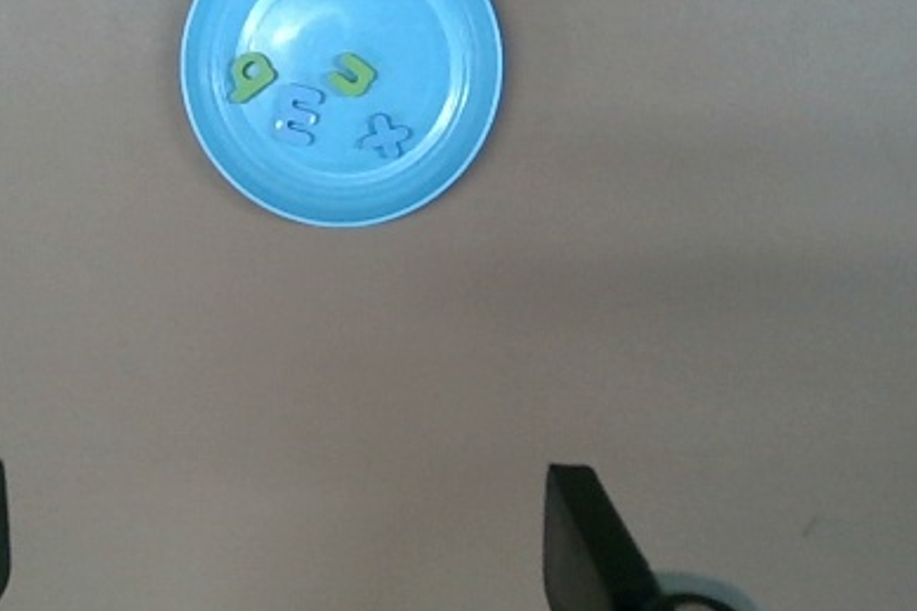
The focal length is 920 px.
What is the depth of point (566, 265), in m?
0.603
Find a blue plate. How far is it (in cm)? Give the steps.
Pixel: (342, 48)
Endpoints: (182, 64), (500, 64)
Span in pixels = 500 - 182 = 318 px
True span ≈ 19.8 cm
Distance = focal length * true span / span in pixels = 920 * 19.8 / 318 = 57.3 cm
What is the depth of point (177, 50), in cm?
59.4
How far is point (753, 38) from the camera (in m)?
0.579
